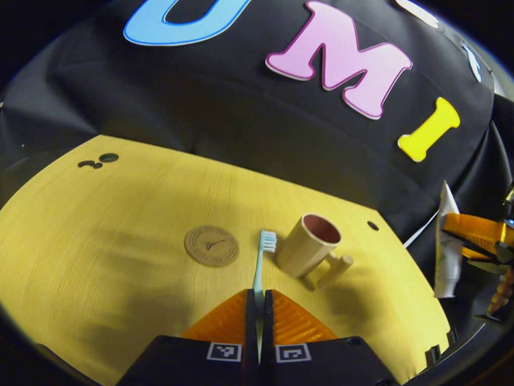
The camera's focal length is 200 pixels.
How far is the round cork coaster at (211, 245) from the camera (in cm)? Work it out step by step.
Real size: about 9.2 cm
Opposite edges: (184, 242), (239, 249)
Apparent size = sqrt((239 - 184)^2 + (249 - 242)^2) = 55 px
Distance = focal length * real size / apparent size = 200 * 9.2 / 55 = 33.5 cm
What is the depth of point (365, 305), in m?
0.301
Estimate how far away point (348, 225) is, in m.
0.553
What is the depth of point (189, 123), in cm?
45.4
